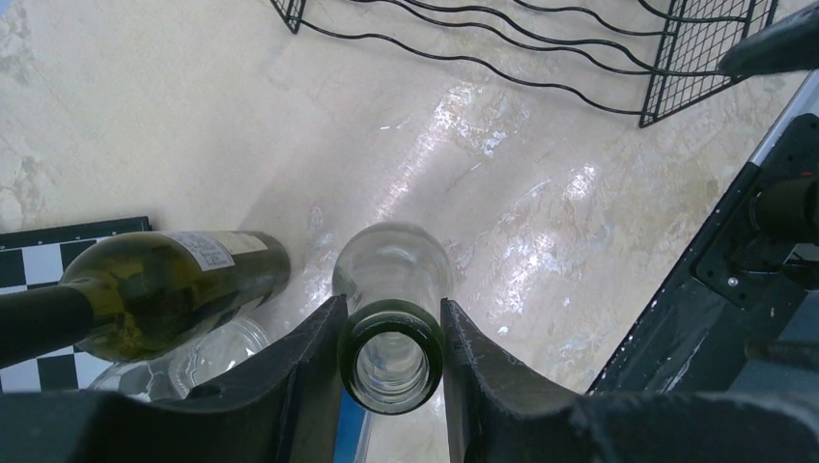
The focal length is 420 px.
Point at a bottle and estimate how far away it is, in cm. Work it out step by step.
Position in the image: (155, 286)
Edge pixels: (141, 232), (146, 357)
Span in pixels = √((146 − 141)² + (357 − 232)²) = 125 px
Physical span ≈ 7.0 cm
Depth = focal length × physical span ÷ span in pixels = 420 × 7.0 ÷ 125 = 23.5 cm
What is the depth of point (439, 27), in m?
0.418
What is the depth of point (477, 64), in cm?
41.9
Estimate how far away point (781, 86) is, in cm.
42.4
